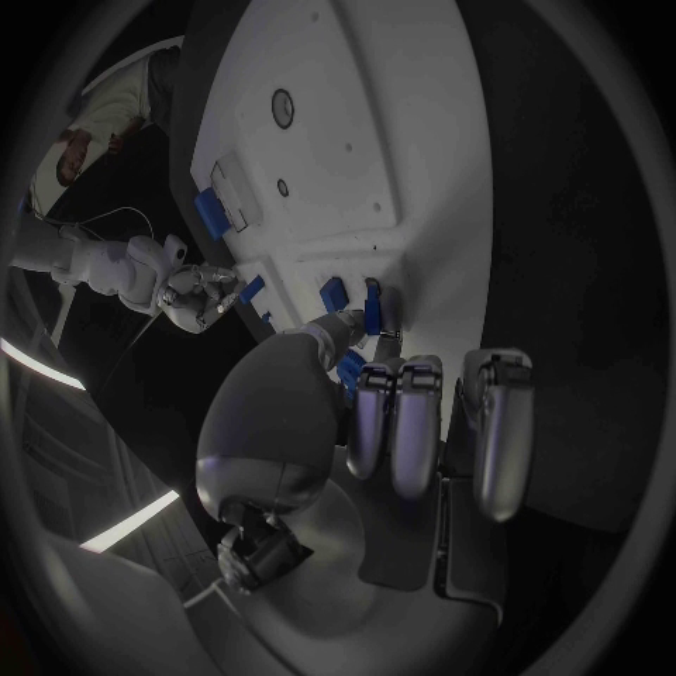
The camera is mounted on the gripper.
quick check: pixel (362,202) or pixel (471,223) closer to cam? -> Pixel (471,223)
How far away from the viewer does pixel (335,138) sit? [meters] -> About 0.083 metres
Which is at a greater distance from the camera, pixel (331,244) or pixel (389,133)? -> Pixel (331,244)
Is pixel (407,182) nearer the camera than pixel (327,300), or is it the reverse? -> Pixel (407,182)
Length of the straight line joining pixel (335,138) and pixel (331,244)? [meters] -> About 0.071 metres
